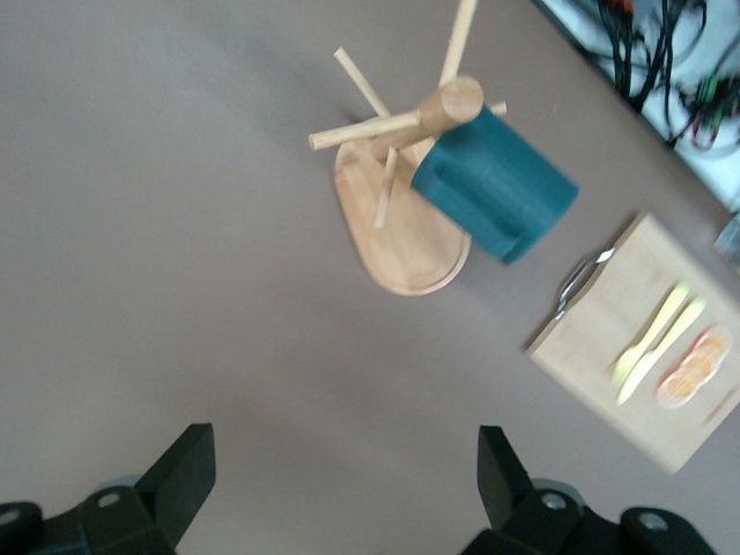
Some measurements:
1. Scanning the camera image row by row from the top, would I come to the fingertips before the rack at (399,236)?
No.
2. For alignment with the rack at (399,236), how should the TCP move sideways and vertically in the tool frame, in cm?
4.1 cm right, 8.4 cm up.
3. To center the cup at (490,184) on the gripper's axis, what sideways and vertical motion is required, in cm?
8.9 cm right, 11.6 cm up.
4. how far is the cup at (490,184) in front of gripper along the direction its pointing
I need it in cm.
14.6 cm.
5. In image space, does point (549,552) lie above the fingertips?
No.
